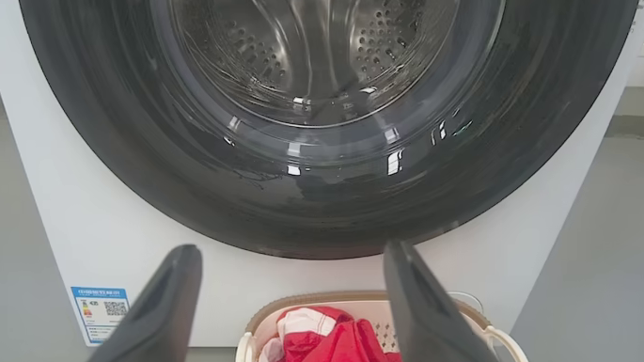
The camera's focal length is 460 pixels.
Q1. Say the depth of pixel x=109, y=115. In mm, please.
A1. 401 mm

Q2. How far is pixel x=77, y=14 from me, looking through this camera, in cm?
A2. 35.5 cm

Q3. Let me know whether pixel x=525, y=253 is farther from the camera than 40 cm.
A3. yes

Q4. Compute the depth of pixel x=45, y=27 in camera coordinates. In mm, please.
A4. 353 mm

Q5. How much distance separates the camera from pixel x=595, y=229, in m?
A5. 0.971 m

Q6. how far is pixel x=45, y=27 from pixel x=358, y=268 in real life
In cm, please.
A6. 40.8 cm

